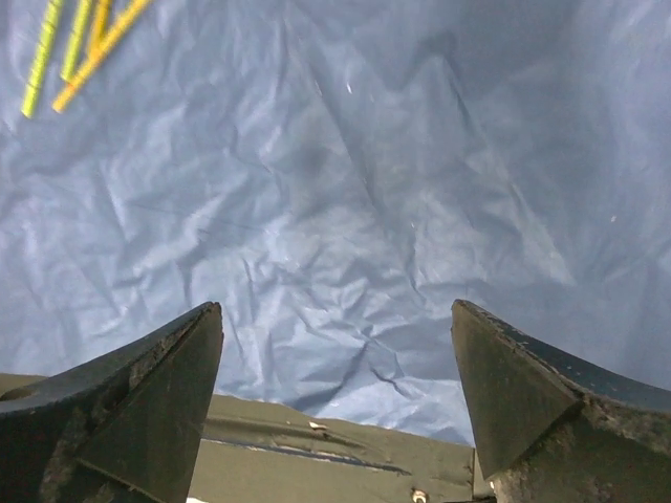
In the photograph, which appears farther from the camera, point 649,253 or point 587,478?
point 649,253

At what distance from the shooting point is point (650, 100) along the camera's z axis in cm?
18.7

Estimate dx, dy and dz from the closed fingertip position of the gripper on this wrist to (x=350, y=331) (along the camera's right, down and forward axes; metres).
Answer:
(0.008, 0.025, 0.106)

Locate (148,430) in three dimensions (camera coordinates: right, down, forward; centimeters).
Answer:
(-3.8, 3.6, 9.2)

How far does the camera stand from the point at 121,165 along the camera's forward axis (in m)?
0.27

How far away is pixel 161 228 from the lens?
277mm

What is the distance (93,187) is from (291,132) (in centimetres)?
13.9

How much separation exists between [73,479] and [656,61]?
0.770 ft

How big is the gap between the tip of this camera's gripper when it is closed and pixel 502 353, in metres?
0.06

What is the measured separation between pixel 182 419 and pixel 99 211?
0.22 metres

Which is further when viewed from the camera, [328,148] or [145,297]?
[145,297]

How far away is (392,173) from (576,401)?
0.17 meters

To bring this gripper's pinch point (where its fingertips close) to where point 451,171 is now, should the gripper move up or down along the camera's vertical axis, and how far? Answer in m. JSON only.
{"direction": "up", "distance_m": 0.058}

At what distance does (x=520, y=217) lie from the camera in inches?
8.39

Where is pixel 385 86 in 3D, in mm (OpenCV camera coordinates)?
(23, -77, 212)

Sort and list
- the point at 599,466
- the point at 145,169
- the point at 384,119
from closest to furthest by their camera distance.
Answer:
1. the point at 599,466
2. the point at 384,119
3. the point at 145,169

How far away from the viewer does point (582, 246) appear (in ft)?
0.69

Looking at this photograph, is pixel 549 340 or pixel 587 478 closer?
pixel 587 478

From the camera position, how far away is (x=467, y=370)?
0.13 m

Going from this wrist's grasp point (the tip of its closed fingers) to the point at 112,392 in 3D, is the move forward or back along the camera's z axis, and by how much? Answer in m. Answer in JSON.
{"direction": "back", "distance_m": 0.070}

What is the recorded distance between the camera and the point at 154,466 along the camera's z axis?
9.5 centimetres

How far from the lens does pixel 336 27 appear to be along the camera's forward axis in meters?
0.21

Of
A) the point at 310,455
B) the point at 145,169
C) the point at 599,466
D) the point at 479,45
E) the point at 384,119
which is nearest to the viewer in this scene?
the point at 599,466

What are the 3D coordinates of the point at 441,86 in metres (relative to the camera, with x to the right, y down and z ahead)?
(0.048, -0.075, 0.205)

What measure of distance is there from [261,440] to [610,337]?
219 millimetres

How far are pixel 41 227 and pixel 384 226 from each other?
0.23 meters

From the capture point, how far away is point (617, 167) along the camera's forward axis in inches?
7.75
